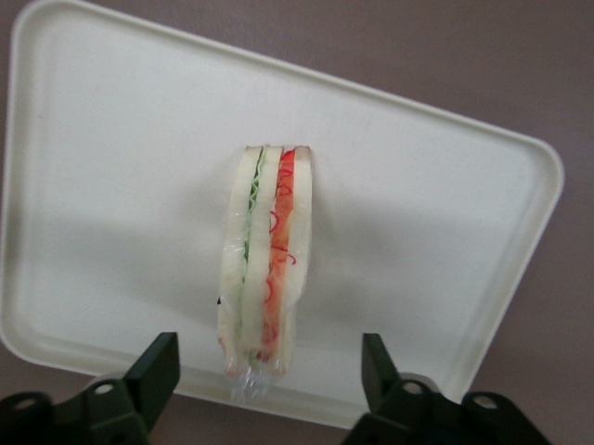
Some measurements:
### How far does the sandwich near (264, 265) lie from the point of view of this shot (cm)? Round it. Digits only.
19

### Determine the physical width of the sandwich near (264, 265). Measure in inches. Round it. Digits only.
2

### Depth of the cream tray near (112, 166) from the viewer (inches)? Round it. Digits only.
10

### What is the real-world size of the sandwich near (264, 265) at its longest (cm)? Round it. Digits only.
14

